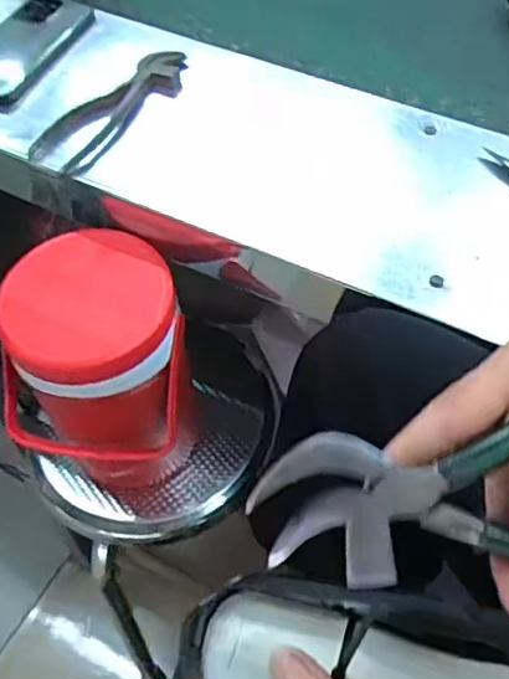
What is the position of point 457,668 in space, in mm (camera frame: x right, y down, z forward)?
(76, 123, 262)

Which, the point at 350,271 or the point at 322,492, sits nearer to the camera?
the point at 322,492

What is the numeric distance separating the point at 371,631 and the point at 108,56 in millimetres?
631

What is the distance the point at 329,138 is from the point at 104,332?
286mm

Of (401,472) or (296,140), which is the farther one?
(296,140)

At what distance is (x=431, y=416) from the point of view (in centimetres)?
25.6

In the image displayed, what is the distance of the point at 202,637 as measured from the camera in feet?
0.884

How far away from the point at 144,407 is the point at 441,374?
0.314 meters

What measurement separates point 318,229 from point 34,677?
873 mm

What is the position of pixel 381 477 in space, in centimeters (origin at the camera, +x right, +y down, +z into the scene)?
(4.6, 4.9, 25.0)

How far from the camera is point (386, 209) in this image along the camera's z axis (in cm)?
64.4

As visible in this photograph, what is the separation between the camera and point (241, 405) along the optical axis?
0.793m

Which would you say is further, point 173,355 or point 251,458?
point 251,458

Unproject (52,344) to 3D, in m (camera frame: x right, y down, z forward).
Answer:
(-0.156, 0.003, 0.547)

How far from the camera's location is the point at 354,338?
1.652 feet

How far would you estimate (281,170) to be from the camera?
677 mm

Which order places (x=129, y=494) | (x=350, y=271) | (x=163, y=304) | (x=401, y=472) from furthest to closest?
(x=129, y=494) > (x=350, y=271) > (x=163, y=304) > (x=401, y=472)

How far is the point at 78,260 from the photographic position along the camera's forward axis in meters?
0.600

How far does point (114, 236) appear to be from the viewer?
24.04 inches

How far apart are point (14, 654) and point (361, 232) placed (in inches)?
35.40

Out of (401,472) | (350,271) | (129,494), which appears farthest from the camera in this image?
(129,494)

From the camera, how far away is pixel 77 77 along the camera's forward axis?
2.316ft
